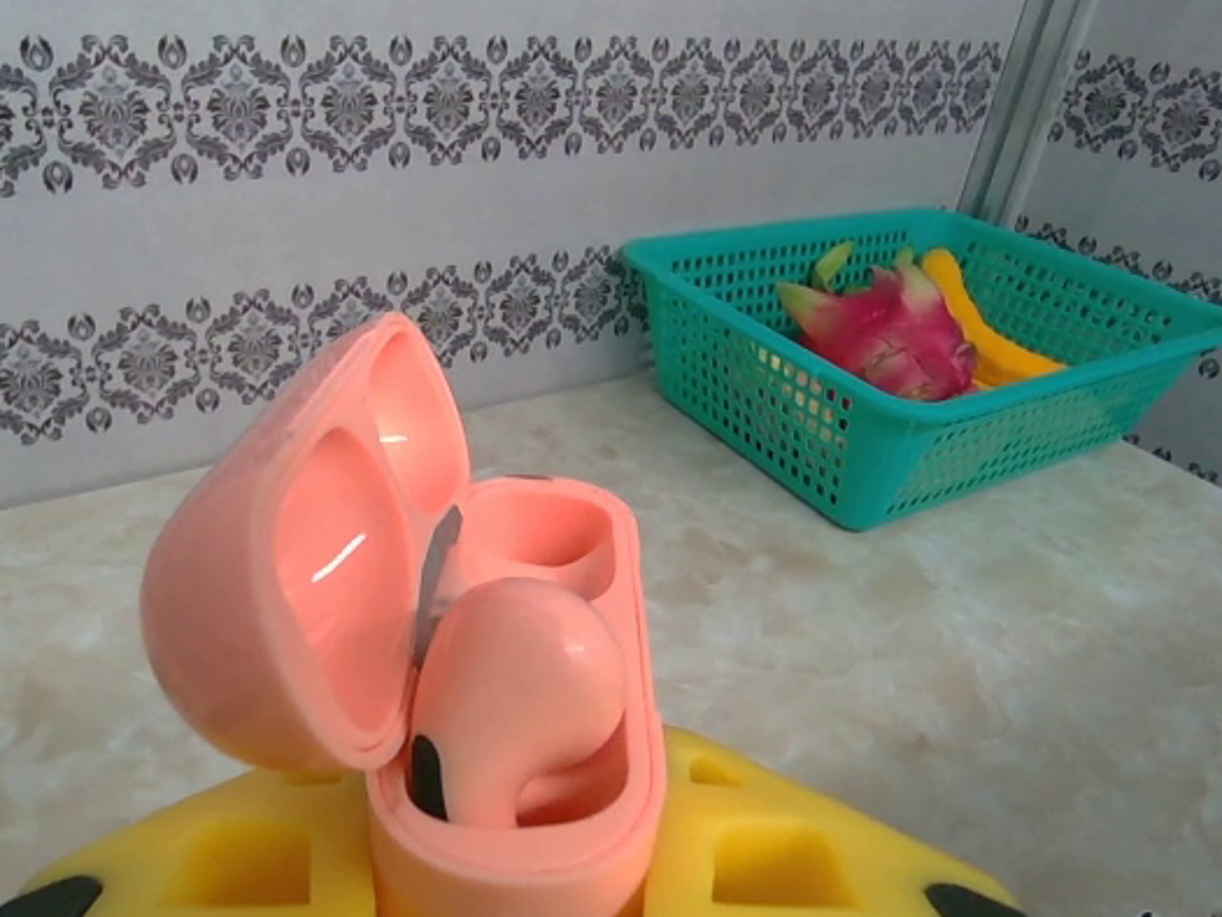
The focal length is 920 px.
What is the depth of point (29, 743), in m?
0.37
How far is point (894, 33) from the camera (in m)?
0.67
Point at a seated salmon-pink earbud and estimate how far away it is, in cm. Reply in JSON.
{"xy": [522, 687], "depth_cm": 6.1}
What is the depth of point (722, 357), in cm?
57.2
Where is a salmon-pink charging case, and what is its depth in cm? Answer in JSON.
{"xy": [303, 571], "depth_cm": 6.5}
